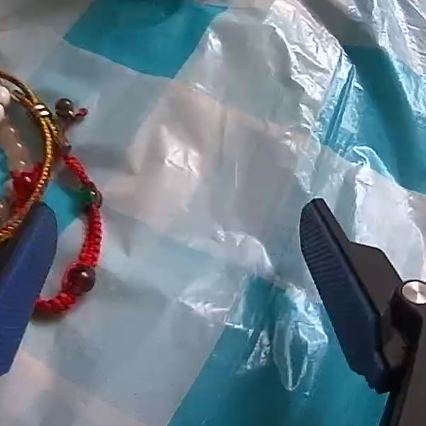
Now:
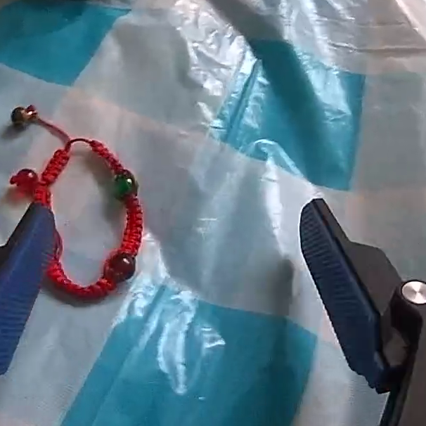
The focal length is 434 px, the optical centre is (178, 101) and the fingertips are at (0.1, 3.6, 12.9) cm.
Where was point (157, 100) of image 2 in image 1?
[260, 100]
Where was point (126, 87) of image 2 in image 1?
[229, 85]
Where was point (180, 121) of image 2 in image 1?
[283, 121]
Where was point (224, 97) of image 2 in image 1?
[323, 100]
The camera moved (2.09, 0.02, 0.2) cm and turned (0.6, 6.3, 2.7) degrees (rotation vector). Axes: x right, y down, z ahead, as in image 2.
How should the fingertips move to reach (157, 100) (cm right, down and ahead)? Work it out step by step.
Same point in image 1: (260, 100)
Lens distortion: small
With the camera's turn undone = (260, 100) rotated by (-0.6, -6.3, -2.7) degrees = (211, 102)
Disparity in x = 211 − 157 = 54 px
Pixels from centre = 211 − 178 = 33 px
Depth = (focal length × move right − pixels from centre × move ahead) / disparity = (434 × 2.09 − 33 × 0.2) / 54 = (907.06 − 6.6) / 54 = 900.46 / 54 = 16.7 cm
Right of the camera = (x − centre x) × depth / focal length = (157 − 178) × 16.7 / 434 = -0.8 cm
Down from the camera = (y − centre y) × depth / focal length = (100 − 101) × 16.7 / 434 = 0.0 cm
From the fingertips = (right, down, depth) − fingertips = (-0.8, 0.0, 16.7) − (0.1, 3.6, 12.9) = (-0.9, -3.6, 3.8) cm
Between the fingers? no
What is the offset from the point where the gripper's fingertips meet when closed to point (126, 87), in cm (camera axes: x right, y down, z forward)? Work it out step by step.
Same point in image 1: (229, 85)
Lens distortion: small
With the camera's turn undone = (229, 85) rotated by (-0.6, -6.3, -2.7) degrees = (180, 88)
Disparity in x = 180 − 126 = 54 px
Pixels from centre = 180 − 178 = 2 px
Depth = (focal length × move right − pixels from centre × move ahead) / disparity = (434 × 2.09 − 2 × 0.2) / 54 = (907.06 − 0.4) / 54 = 906.66 / 54 = 16.8 cm
Right of the camera = (x − centre x) × depth / focal length = (126 − 178) × 16.8 / 434 = -2.0 cm
Down from the camera = (y − centre y) × depth / focal length = (87 − 101) × 16.8 / 434 = -0.5 cm
From the fingertips = (right, down, depth) − fingertips = (-2.0, -0.5, 16.8) − (0.1, 3.6, 12.9) = (-2.1, -4.1, 3.9) cm
Between the fingers? no
